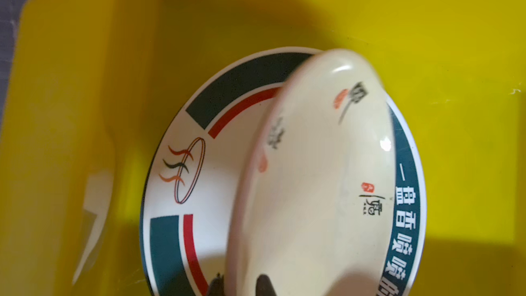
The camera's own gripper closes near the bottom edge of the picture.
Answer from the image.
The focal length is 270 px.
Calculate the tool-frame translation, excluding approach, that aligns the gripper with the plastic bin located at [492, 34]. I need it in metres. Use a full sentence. To line the gripper up with the plastic bin located at [492, 34] in its own frame, it should move 0.166 metres to the right and 0.064 metres up.
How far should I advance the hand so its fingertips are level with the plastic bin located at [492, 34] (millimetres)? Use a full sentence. Only counting the approach direction, the plastic bin located at [492, 34] is forward of the fingertip plane by 123 millimetres.
